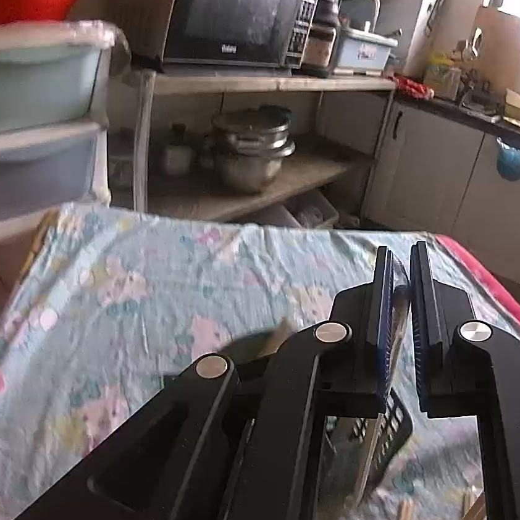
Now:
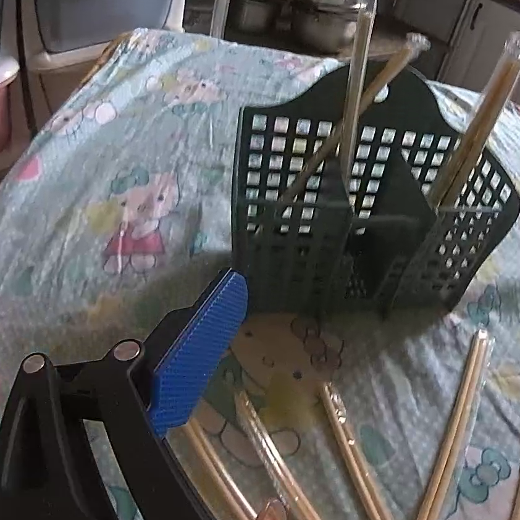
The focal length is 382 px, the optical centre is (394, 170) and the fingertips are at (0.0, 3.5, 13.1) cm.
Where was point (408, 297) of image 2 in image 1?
[338, 482]
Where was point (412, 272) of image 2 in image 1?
[340, 459]
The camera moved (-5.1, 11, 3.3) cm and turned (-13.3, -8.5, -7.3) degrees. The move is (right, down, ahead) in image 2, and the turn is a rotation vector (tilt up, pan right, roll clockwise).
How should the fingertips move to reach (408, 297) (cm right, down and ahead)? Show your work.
Same point in image 1: (338, 482)
Lens distortion: too large to triangulate
Depth ≈ 27.0 cm
Right of the camera ≈ 1.0 cm
Down from the camera ≈ 9.4 cm
From the fingertips = (right, down, depth) − fingertips = (1.0, 9.4, 27.0) − (0.0, 3.5, 13.1) = (1.0, 5.9, 13.9) cm
Between the fingers? no
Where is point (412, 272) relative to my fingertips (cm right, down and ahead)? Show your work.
Same point in image 1: (340, 459)
Lens distortion: too large to triangulate
Depth ≈ 24.9 cm
Right of the camera ≈ 1.2 cm
Down from the camera ≈ 6.8 cm
From the fingertips = (right, down, depth) − fingertips = (1.2, 6.8, 24.9) − (0.0, 3.5, 13.1) = (1.2, 3.3, 11.8) cm
Between the fingers? no
